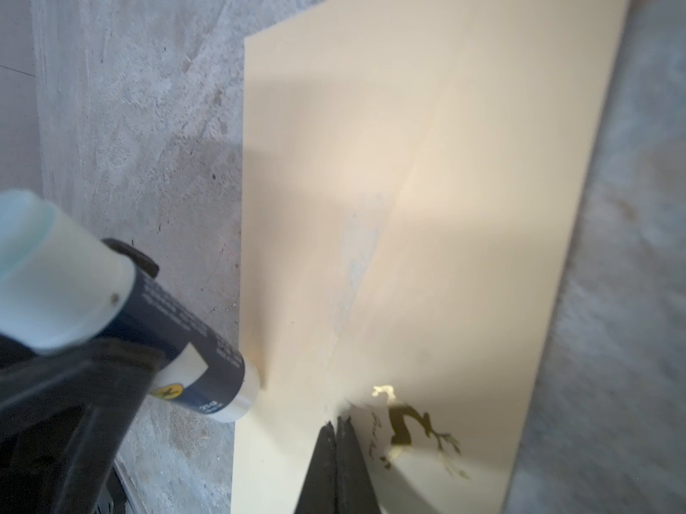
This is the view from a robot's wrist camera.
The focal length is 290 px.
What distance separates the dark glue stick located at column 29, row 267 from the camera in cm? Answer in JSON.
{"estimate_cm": 4.8}

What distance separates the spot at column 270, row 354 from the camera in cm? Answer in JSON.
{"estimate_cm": 11.7}

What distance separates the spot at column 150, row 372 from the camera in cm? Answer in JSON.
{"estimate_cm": 6.5}

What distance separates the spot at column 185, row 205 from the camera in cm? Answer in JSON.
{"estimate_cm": 15.7}

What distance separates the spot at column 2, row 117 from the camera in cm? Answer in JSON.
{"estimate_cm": 41.5}

